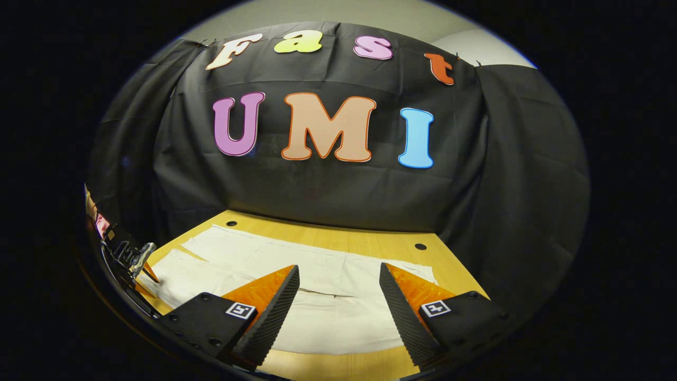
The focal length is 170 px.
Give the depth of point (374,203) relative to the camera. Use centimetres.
67.9 centimetres.
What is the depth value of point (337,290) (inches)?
14.5 inches.
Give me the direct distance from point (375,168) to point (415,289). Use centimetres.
56.9 centimetres.
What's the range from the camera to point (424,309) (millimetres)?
66 millimetres.
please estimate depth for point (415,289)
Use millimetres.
98 millimetres.
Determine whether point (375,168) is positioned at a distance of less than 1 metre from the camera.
Yes.
